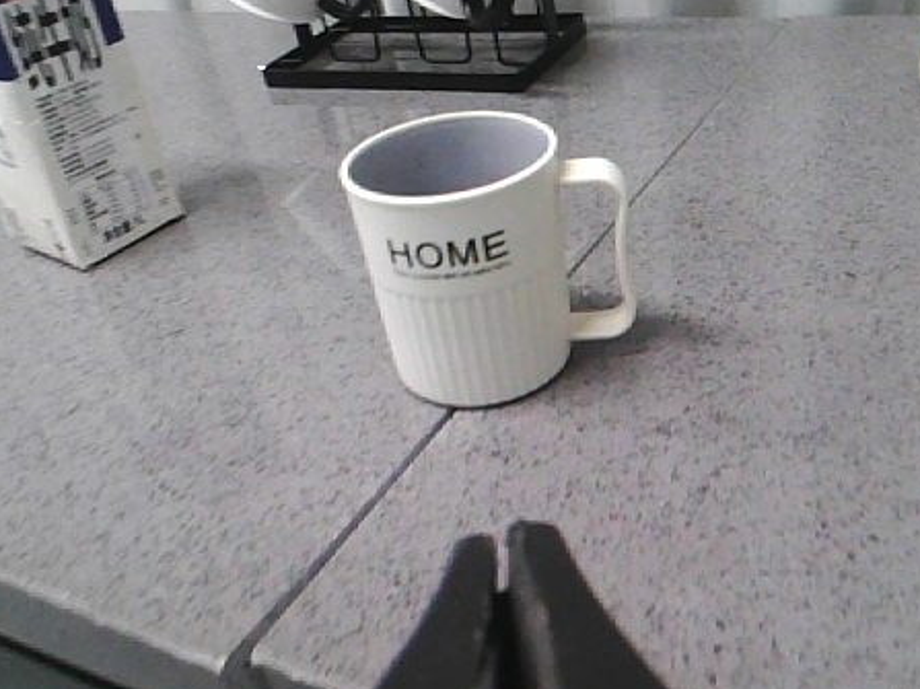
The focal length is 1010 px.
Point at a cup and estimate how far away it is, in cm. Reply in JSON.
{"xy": [455, 210], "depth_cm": 34.7}
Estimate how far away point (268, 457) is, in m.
0.400
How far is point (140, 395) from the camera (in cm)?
45.2
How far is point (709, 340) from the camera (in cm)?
42.2
